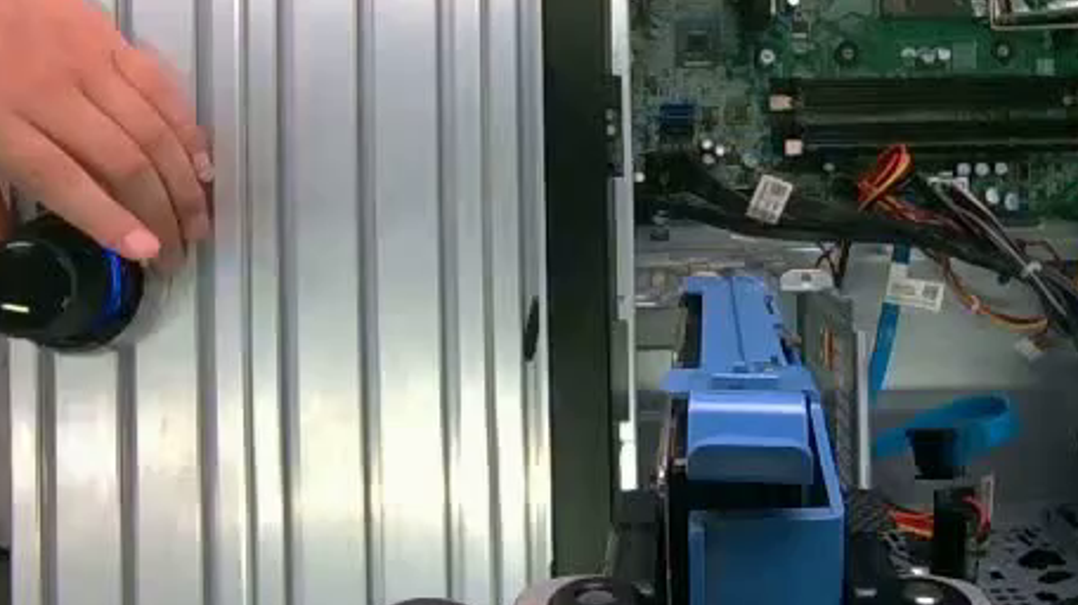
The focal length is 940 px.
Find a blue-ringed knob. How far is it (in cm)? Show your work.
Pixel: (39, 287)
Opposite edges: (29, 339), (85, 238)
Span in the image = √((85 − 29)² + (339 − 238)²) = 115 px
Actual span ≈ 4.8 cm
Depth = focal length × actual span / span in the image = 940 × 4.8 / 115 = 39.2 cm
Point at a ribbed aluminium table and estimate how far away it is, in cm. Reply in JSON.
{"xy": [360, 69], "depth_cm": 46.5}
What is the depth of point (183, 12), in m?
0.464
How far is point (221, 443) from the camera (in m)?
0.459
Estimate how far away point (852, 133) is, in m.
0.436
